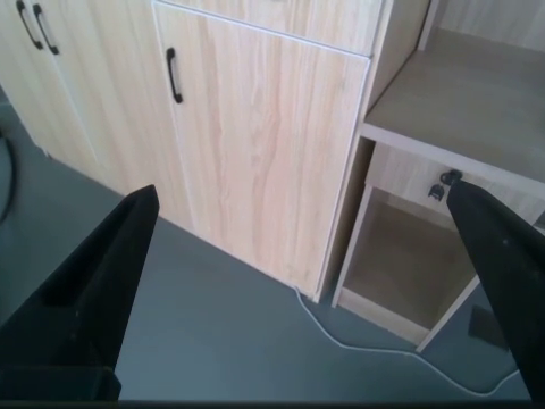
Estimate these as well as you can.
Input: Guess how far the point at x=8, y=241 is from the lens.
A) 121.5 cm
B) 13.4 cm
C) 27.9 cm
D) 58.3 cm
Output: A) 121.5 cm
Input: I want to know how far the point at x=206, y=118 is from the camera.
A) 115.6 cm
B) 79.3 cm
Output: B) 79.3 cm
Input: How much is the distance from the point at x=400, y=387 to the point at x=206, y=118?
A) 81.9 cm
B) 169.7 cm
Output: A) 81.9 cm
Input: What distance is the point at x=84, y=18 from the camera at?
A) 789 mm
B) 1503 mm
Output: A) 789 mm
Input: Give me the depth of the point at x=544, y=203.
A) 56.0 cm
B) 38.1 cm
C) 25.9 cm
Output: A) 56.0 cm
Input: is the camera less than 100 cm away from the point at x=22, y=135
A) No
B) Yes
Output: A) No
